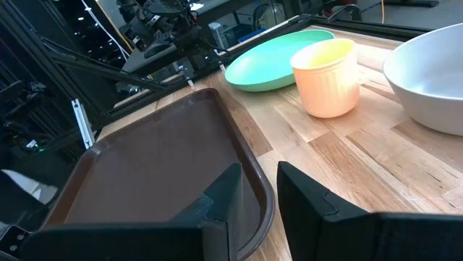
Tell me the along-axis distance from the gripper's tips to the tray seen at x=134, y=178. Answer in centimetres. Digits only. 26.9
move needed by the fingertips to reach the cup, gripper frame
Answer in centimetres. 10.6 right, then 0.2 up, then 21.4 forward
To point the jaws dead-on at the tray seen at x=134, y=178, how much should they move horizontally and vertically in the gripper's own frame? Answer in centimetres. 19.5 left, then 17.5 down
